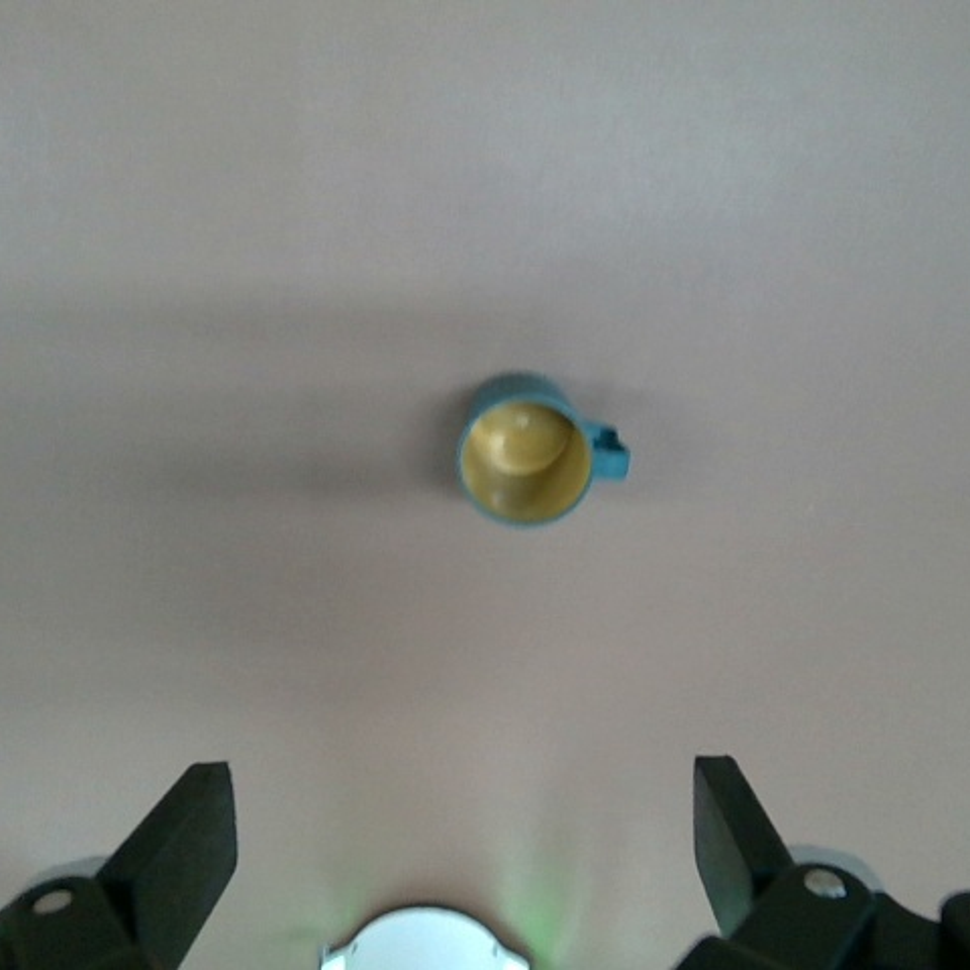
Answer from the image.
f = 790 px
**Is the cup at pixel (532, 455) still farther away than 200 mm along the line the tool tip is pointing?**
Yes

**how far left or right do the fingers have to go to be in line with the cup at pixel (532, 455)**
2.6 cm right, roughly.

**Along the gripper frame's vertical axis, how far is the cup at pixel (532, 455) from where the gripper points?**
Move the gripper 3.8 cm up.

